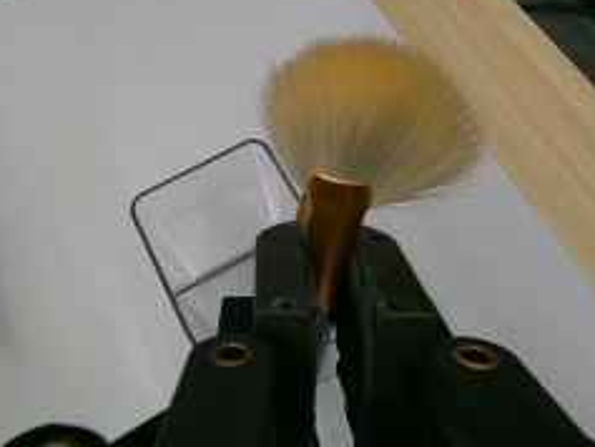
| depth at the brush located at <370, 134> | 0.083m |
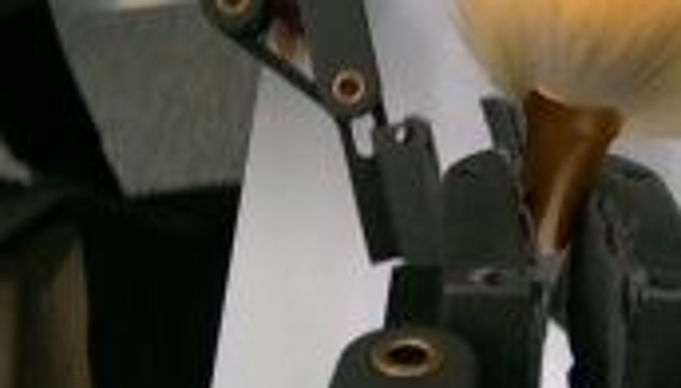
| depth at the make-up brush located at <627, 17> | 0.077m |
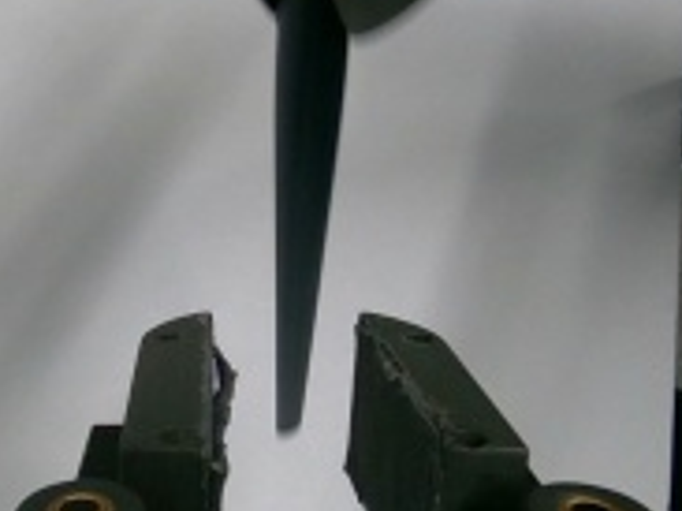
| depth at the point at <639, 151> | 0.317m |
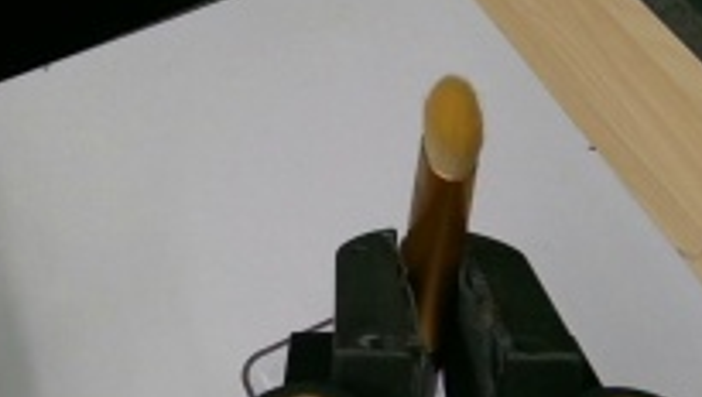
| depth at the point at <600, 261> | 0.343m |
